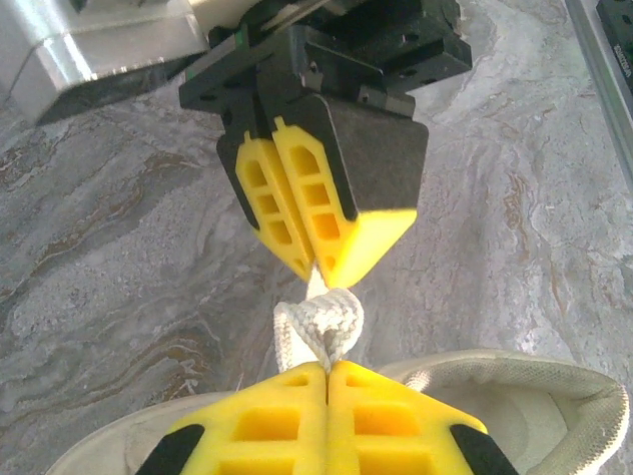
- Which is the more distant of the surface at (620, 256) and the surface at (49, 134)?
= surface at (49, 134)
- Camera-to-surface at (3, 247) range? Give it in cm. A rough figure will do.
= 28
- Who's closer to the camera, the surface at (239, 325) or the surface at (114, 451)?
= surface at (114, 451)
- Depth of the surface at (142, 16) from the viewer? Give it in cm. A rough figure will do.
= 9
